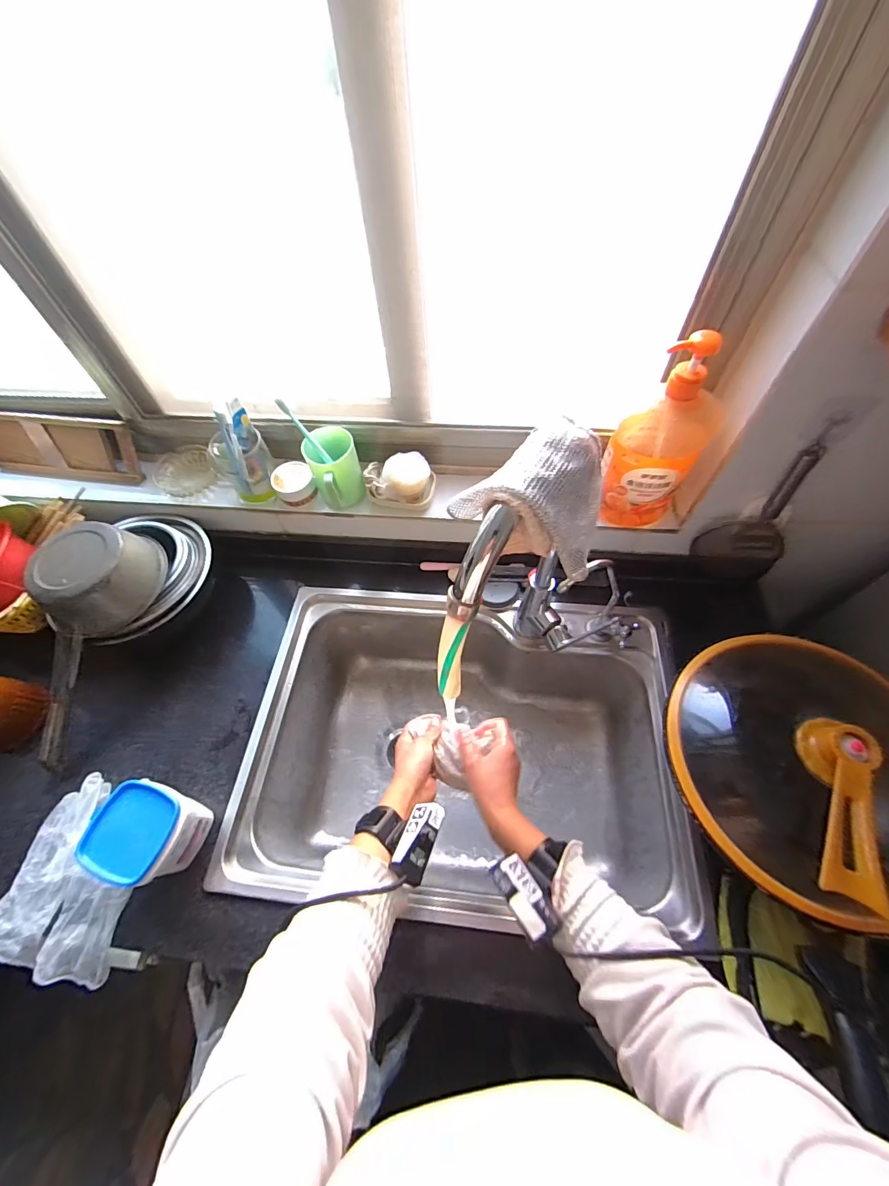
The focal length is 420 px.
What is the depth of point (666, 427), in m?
0.518
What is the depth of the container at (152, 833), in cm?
52.3
